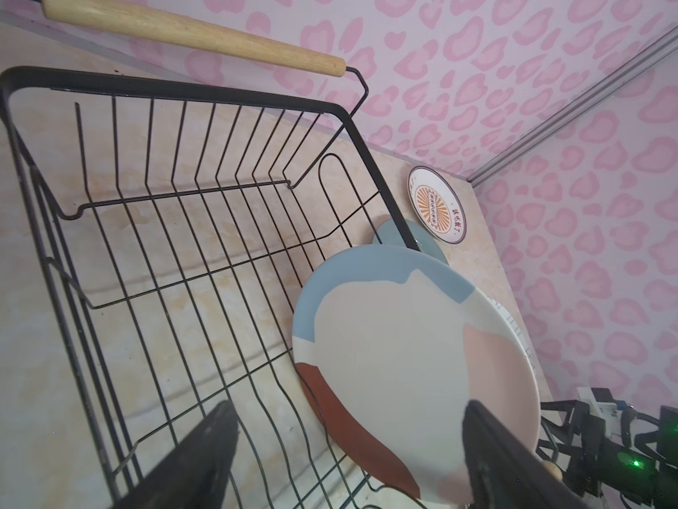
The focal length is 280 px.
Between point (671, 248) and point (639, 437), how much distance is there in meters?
0.40

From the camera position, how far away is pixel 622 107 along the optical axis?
0.64 meters

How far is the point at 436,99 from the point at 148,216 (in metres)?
0.58

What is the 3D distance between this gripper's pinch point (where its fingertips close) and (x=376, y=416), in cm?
21.0

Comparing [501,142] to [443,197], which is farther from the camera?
[501,142]

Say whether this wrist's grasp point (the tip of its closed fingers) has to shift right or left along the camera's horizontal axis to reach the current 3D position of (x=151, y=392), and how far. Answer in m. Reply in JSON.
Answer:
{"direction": "left", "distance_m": 0.184}

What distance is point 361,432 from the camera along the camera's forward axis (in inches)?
11.25

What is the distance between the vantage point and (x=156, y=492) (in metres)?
0.06

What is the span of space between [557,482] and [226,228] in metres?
0.38

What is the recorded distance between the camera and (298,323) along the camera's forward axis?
328mm

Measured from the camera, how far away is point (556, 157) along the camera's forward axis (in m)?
0.74

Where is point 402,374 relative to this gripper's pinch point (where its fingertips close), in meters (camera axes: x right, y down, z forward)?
(0.058, 0.056, 0.173)

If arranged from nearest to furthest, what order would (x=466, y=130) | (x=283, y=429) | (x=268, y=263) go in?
(x=283, y=429), (x=268, y=263), (x=466, y=130)

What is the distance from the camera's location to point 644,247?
60.3 cm

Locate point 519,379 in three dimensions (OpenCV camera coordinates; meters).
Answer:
(0.145, 0.093, 0.223)

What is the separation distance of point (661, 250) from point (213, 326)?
34.26 inches

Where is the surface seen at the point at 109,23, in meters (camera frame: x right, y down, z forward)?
(-0.145, -0.137, 0.184)

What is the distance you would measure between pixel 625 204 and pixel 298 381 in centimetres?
80.0

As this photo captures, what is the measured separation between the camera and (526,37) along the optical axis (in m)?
0.52

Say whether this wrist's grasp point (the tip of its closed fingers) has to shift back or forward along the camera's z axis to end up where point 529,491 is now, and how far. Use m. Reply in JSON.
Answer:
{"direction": "back", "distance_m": 0.035}

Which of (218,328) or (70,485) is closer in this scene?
(70,485)

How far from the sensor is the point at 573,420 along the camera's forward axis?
41.0cm

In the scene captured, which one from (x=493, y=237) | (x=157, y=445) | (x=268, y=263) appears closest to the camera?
(x=157, y=445)

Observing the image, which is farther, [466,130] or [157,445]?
[466,130]

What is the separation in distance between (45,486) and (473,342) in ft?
1.18

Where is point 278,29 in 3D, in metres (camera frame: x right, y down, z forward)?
(-0.091, -0.318, 0.434)

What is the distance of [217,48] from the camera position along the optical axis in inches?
9.11
